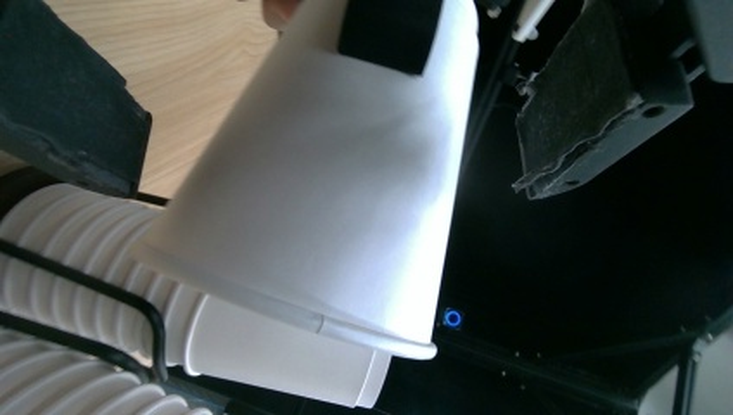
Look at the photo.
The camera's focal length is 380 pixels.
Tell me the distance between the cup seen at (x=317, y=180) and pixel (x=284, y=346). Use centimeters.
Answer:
15.9 centimeters.
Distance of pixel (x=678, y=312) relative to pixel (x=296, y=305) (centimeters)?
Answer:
168.9 centimeters.
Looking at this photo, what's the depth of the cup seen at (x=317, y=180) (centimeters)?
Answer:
7.3 centimeters.
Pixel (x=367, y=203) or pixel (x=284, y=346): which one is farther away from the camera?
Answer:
Pixel (x=284, y=346).
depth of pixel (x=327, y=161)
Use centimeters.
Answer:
7.4 centimeters.
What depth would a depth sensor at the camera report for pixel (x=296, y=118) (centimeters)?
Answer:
7.8 centimeters.
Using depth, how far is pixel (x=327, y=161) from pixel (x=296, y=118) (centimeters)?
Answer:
1.2 centimeters.
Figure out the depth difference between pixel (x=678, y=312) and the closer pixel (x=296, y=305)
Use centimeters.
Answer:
123.6 centimeters.
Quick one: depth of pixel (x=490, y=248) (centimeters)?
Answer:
140.9 centimeters.
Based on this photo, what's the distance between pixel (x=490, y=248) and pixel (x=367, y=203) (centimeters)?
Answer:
141.9 centimeters.
